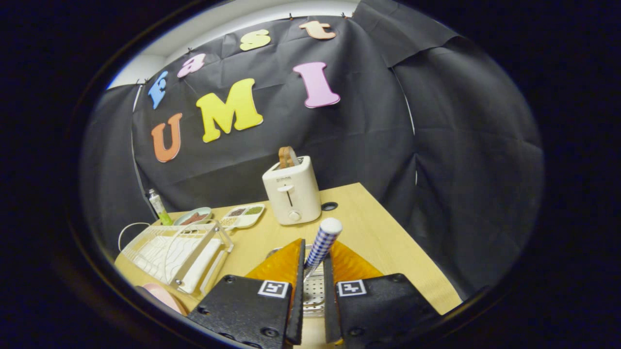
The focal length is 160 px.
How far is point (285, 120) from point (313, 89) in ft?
0.715

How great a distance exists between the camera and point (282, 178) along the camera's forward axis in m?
0.361

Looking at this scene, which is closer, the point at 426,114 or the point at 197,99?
the point at 426,114

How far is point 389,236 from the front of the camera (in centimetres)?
27.1

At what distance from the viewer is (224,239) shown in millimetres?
346

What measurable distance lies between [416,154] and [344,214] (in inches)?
21.65

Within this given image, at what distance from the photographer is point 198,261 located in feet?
0.773

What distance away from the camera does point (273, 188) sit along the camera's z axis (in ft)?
1.210

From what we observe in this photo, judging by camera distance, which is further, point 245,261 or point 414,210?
point 414,210

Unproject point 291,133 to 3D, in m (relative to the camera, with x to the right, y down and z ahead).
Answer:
(-0.102, -0.228, 0.660)

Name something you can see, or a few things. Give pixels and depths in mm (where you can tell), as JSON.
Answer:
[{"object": "small bowl", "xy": [194, 215], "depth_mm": 526}, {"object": "pink plate", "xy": [163, 296]}, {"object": "green-capped tube", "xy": [158, 206]}, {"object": "perforated metal basket", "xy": [314, 291]}, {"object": "white toaster", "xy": [292, 194], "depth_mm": 370}, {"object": "white wire dish rack", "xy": [165, 249]}]

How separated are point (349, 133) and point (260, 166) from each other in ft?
1.439

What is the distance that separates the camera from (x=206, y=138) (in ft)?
2.072

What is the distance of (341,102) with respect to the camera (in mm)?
629

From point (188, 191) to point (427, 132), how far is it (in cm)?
127.1

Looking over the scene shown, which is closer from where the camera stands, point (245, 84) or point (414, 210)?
point (245, 84)

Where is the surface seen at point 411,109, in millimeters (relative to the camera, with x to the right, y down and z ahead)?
(460, -381, 570)

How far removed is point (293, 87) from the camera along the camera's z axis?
60.5cm
